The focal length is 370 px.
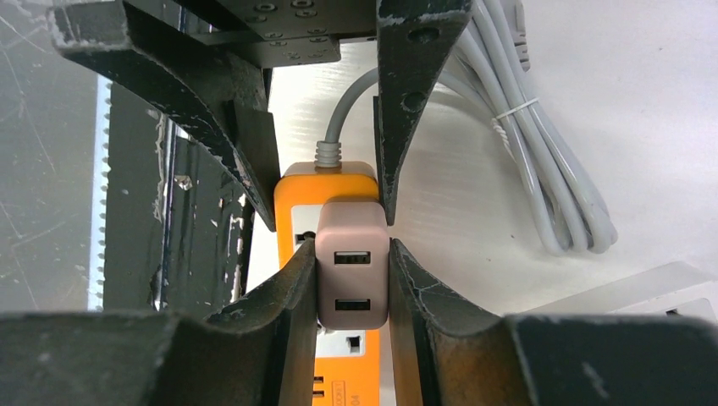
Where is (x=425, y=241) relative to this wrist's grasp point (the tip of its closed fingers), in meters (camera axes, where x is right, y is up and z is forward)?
(0.046, -0.008, 0.089)

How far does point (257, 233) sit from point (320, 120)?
9.1cm

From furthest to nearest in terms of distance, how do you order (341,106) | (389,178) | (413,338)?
(341,106)
(389,178)
(413,338)

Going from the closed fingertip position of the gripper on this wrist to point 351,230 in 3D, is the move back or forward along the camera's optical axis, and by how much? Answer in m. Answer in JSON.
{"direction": "back", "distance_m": 0.025}

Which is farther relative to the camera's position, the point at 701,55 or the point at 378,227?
the point at 701,55

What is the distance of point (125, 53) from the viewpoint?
8.8 cm

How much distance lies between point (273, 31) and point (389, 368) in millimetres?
223

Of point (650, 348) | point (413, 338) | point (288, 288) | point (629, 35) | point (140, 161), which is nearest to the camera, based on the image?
point (650, 348)

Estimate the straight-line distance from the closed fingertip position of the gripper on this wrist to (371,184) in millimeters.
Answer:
30

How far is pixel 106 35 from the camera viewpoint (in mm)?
85

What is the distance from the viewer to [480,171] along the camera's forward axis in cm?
22.7

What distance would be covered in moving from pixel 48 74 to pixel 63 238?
0.127 m

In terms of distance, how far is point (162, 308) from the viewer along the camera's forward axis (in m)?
0.281

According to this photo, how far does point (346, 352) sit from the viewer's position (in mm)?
177

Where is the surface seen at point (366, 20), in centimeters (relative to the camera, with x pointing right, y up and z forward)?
(0.3, 5.8, 11.4)

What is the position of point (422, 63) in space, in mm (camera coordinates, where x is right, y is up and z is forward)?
(18, 38, 99)

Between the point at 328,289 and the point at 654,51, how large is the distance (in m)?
0.222

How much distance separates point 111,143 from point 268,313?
0.866ft

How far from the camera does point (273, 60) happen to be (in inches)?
6.12

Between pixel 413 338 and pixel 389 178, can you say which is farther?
pixel 389 178

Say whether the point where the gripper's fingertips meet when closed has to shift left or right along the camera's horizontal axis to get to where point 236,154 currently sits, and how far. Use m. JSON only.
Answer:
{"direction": "left", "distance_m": 0.045}

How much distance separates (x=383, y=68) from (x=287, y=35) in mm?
42

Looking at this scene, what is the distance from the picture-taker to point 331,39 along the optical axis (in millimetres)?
133

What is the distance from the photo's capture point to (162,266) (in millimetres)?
274

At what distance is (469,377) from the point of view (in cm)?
4.7

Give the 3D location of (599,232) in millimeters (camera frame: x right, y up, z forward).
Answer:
(127, -15, 191)
